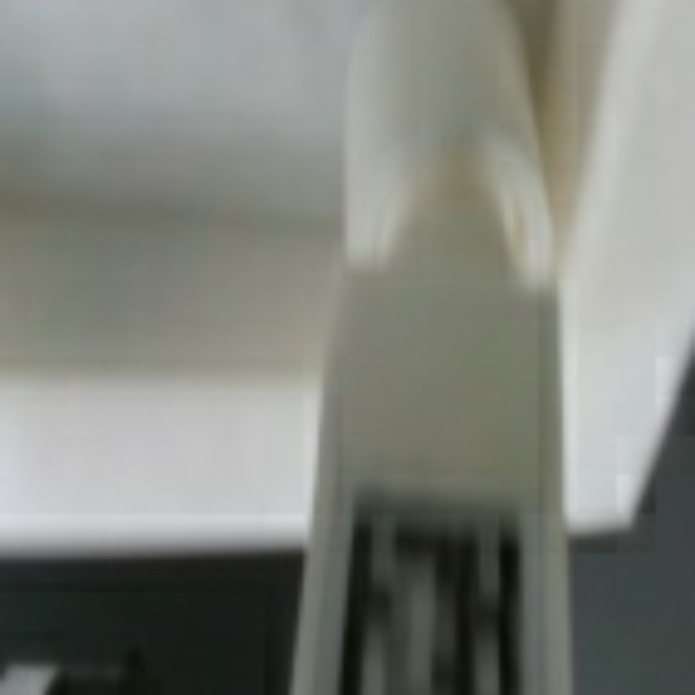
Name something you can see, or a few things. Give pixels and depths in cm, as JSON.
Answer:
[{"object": "leg", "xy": [452, 359], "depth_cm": 10.0}]

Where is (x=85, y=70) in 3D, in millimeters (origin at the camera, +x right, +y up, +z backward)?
(-46, 27, -141)

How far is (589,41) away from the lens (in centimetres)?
11.5

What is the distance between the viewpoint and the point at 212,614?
0.22m

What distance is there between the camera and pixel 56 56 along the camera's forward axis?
0.14m

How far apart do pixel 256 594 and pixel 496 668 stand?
139 millimetres

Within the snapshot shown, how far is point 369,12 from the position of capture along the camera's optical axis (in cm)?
13.5

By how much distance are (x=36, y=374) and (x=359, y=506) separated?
69 mm

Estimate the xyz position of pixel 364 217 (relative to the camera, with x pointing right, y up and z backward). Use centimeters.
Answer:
(0.3, 1.1, -11.9)

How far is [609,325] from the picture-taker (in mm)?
136

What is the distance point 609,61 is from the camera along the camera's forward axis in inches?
4.34

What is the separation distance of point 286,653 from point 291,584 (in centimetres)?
2.0

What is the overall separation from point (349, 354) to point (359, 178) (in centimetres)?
2.7

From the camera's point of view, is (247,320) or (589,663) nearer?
(247,320)

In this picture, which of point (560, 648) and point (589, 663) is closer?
point (560, 648)

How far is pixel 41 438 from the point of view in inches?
5.68

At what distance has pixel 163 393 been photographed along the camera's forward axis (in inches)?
5.53

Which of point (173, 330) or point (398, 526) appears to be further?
point (173, 330)
